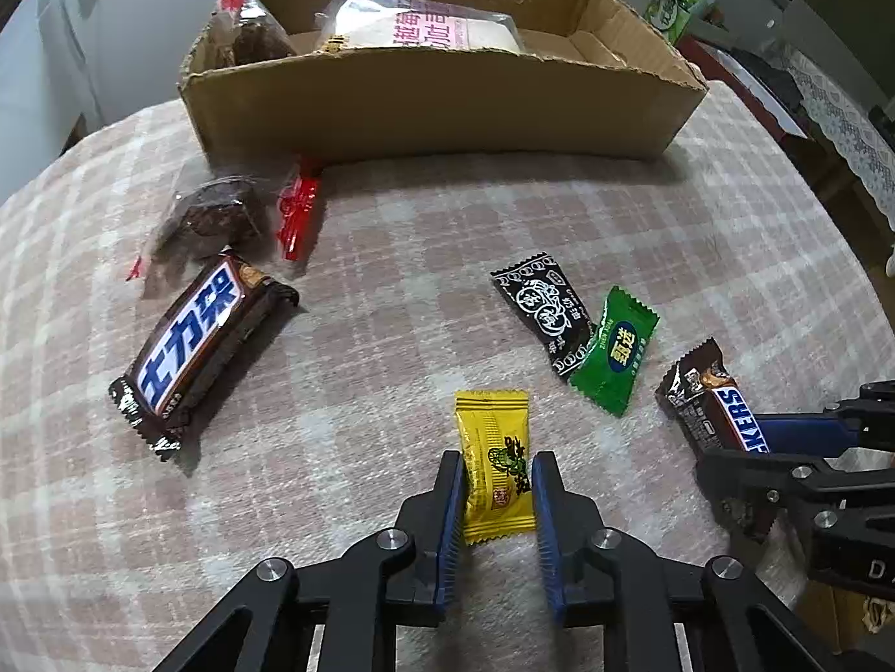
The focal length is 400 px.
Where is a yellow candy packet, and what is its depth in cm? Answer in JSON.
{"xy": [493, 420], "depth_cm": 12.9}
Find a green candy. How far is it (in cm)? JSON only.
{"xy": [604, 378], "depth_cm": 14.2}
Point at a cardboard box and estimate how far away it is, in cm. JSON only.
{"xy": [597, 82], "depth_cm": 14.1}
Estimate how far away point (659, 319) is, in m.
0.168
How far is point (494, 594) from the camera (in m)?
0.112
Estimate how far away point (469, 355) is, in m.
0.141
